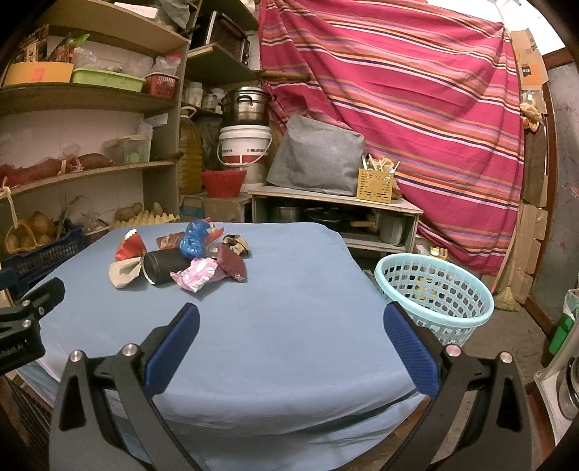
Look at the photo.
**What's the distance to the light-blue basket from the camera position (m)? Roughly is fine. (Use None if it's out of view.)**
0.44 metres

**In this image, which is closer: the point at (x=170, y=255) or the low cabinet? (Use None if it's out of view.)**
the point at (x=170, y=255)

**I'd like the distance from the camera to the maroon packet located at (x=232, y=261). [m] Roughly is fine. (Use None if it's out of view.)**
0.38 metres

